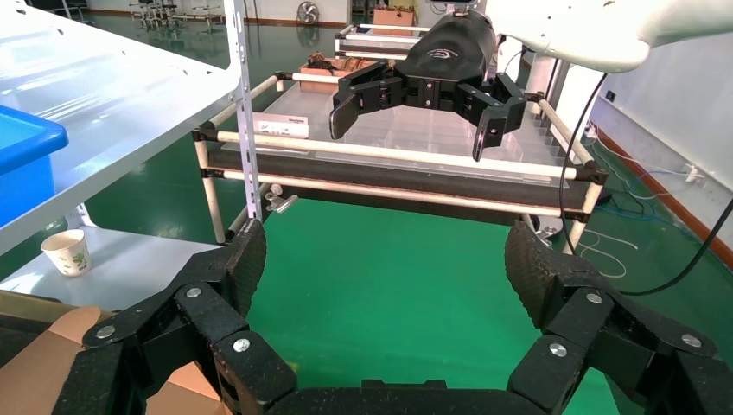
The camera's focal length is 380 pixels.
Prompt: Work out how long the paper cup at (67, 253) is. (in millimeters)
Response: 93 mm.

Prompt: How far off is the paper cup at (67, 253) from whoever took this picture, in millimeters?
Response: 745 mm.

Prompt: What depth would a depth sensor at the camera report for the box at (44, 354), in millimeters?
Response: 402 mm.

